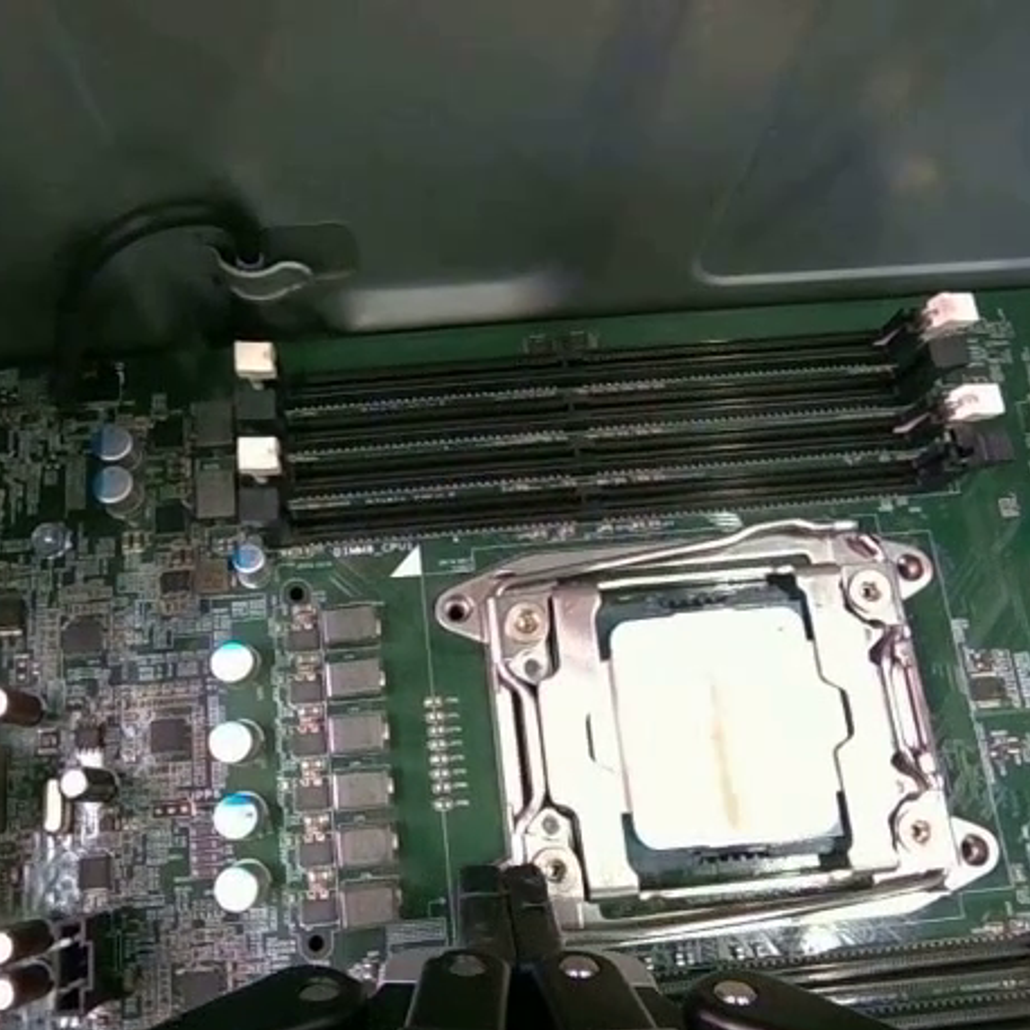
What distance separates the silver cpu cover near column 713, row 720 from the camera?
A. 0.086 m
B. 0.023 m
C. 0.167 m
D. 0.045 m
C
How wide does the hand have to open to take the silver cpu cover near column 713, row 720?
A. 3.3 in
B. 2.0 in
A
